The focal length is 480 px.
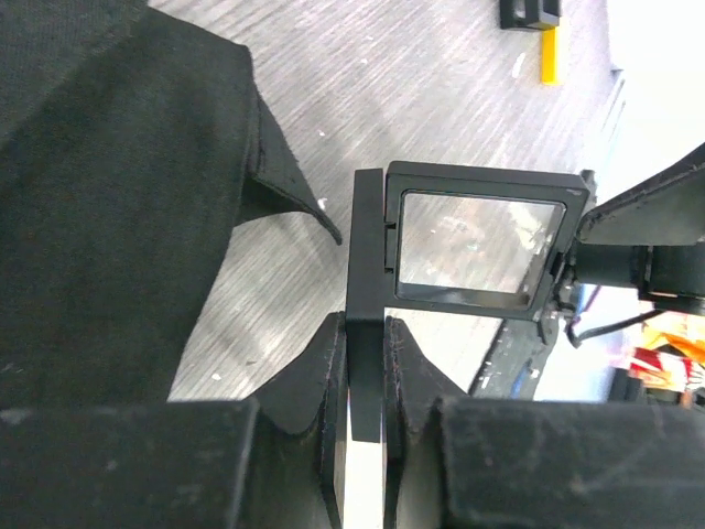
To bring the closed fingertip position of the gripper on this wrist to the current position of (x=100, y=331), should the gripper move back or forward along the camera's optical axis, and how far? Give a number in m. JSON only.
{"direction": "back", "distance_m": 0.020}

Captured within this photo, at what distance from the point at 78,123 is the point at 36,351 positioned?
5.7 centimetres

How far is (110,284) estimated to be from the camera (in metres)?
0.127

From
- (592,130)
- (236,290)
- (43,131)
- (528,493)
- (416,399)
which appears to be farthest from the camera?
(592,130)

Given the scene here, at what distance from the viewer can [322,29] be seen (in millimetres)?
194

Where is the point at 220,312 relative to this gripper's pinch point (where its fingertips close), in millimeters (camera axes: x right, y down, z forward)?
(-49, -2, 20)

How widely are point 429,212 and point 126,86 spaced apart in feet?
0.331

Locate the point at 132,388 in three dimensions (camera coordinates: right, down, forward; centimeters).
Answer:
(-6.3, 3.6, 13.9)

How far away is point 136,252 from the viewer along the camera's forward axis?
12.8 cm

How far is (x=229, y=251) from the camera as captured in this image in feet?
0.557

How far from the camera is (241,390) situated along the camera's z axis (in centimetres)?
18.0

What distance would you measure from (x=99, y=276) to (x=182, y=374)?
49mm

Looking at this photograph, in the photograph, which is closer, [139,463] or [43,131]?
[139,463]

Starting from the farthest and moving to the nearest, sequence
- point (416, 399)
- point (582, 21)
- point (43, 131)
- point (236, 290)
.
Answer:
point (582, 21) > point (236, 290) > point (43, 131) > point (416, 399)

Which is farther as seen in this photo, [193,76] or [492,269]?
[492,269]

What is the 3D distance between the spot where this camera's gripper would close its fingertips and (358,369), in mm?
20

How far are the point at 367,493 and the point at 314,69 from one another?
0.208 metres

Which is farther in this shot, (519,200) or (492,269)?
(492,269)

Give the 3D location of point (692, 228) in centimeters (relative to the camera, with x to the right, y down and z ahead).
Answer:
(14.3, -1.5, 19.3)

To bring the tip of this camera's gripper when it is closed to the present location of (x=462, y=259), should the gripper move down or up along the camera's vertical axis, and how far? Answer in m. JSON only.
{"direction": "up", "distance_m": 0.021}

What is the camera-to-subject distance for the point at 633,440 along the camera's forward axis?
3.1 cm

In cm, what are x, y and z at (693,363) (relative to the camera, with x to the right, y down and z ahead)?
(56.6, 16.4, 76.1)

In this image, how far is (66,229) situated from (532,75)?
1.181 ft

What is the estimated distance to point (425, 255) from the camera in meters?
0.183

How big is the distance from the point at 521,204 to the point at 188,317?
11.5cm

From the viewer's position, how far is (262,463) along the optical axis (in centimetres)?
4.2

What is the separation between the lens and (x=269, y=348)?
18.9 centimetres
